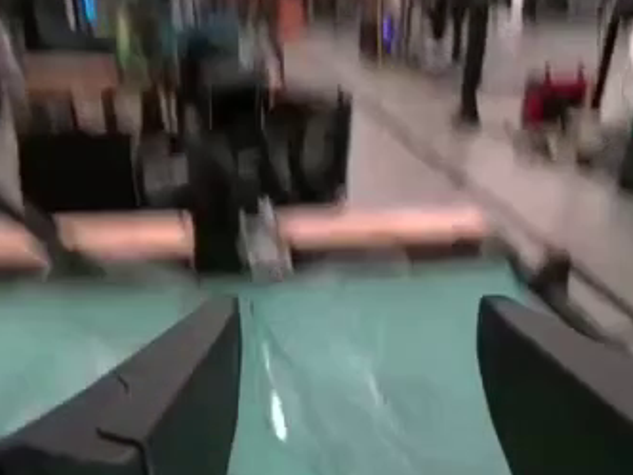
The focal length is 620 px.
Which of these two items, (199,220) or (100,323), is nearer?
(100,323)

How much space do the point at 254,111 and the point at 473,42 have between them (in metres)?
3.87

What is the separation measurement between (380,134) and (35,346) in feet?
12.20

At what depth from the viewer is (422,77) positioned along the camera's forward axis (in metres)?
5.26

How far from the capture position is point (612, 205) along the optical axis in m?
3.29

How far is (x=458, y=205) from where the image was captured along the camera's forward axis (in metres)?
3.14

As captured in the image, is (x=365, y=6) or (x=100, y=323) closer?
(x=100, y=323)

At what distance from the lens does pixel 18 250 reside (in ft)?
2.39

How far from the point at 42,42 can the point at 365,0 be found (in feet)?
10.24

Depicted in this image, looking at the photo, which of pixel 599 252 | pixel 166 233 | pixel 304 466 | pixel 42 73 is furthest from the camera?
pixel 599 252

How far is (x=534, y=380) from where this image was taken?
3.40 inches

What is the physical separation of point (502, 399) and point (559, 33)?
5369mm

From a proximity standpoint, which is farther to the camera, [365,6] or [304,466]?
[365,6]

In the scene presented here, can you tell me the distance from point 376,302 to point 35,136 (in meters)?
1.47

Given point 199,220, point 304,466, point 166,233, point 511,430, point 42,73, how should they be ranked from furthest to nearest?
point 42,73
point 166,233
point 199,220
point 304,466
point 511,430

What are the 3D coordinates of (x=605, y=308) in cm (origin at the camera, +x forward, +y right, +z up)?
(237.0, 108.6, -26.5)

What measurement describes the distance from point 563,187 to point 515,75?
5.856 feet

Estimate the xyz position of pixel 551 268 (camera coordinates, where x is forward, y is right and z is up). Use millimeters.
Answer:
(738, 276, -36)

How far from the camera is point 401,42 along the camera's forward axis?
486.0cm

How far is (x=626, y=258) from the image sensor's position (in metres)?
2.74

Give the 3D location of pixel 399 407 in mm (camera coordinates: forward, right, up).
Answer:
(535, 70, -145)

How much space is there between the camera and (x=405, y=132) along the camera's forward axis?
422.9 cm

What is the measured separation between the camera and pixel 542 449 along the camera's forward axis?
0.09 m
